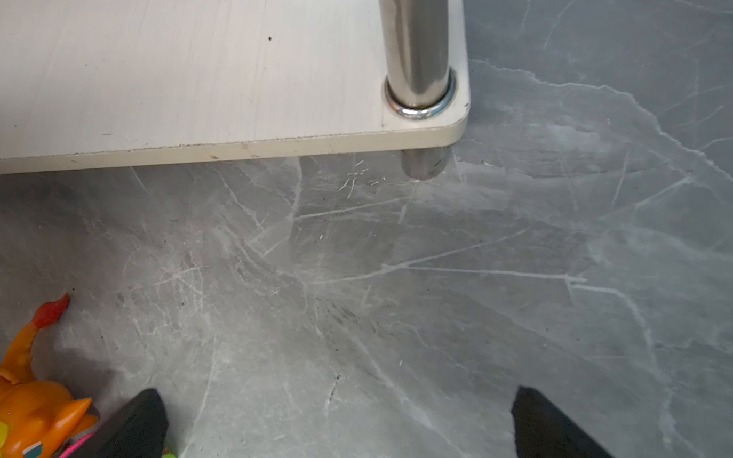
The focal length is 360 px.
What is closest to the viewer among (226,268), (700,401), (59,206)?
(700,401)

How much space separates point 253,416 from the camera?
0.19 m

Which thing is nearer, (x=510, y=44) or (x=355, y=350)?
(x=355, y=350)

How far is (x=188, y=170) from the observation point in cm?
24.2

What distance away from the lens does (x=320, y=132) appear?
0.16 metres

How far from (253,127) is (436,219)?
10.9 cm

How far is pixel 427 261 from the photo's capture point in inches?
7.94

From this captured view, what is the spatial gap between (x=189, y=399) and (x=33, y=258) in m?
0.16

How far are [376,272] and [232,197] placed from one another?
0.11 m

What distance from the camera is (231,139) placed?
6.45 inches

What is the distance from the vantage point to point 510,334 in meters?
0.19

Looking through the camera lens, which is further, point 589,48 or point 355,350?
point 589,48

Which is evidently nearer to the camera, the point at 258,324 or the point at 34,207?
the point at 258,324

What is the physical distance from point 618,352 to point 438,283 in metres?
0.08

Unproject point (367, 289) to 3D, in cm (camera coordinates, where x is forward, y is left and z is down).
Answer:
(20.2, 0.1, 3.1)

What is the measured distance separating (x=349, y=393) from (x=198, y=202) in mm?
148

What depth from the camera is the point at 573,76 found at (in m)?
0.22

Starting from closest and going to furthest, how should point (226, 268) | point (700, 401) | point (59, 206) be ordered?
point (700, 401) < point (226, 268) < point (59, 206)

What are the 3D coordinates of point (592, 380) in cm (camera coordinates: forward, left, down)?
(17.7, -10.2, 6.4)

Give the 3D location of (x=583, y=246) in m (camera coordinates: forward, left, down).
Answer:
(0.192, -0.109, 0.008)

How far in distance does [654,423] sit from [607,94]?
155 mm

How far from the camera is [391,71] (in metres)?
0.14

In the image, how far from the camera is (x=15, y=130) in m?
0.19
